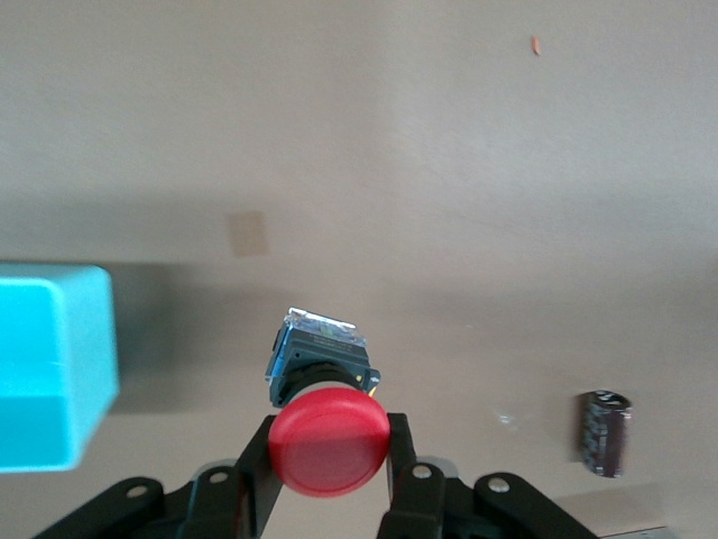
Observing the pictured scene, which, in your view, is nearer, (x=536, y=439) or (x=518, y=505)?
(x=518, y=505)

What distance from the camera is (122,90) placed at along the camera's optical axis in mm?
263

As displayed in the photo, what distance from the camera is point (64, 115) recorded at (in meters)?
0.26

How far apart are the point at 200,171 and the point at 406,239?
14.4 centimetres

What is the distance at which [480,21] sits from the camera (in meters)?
0.28

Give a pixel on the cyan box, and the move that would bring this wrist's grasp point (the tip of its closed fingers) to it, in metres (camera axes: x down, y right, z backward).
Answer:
(51, 383), offset (0.013, -0.204, -0.132)

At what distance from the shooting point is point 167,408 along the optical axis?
1.022ft

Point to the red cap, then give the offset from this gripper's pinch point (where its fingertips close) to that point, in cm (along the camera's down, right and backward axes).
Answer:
(328, 441), offset (-1.2, 0.0, 3.4)

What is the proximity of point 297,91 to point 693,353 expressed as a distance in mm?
370

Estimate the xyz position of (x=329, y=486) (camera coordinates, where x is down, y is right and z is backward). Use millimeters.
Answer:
(66, -10, -134)

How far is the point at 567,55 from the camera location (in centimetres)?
29.0

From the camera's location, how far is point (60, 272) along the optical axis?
24.8cm

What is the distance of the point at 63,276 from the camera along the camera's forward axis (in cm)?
23.7

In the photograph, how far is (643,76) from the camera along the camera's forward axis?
0.30 meters

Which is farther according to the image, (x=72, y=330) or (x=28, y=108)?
(x=28, y=108)

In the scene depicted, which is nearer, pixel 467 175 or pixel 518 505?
pixel 518 505

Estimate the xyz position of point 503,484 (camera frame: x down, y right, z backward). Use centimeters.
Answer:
(5.2, 3.5, -10.7)

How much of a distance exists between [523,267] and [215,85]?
0.24m
